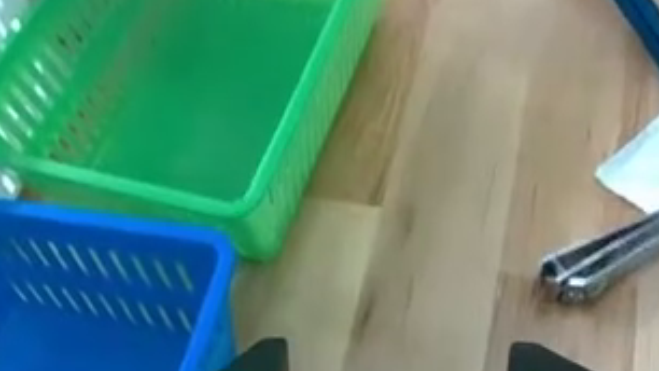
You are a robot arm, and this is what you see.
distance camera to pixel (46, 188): 21.9 centimeters
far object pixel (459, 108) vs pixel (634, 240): pixel (459, 108)
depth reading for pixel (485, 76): 28.0 centimeters
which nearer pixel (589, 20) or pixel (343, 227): pixel (343, 227)
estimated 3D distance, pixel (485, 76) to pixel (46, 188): 16.7 centimeters
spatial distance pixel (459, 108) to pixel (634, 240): 8.5 centimeters
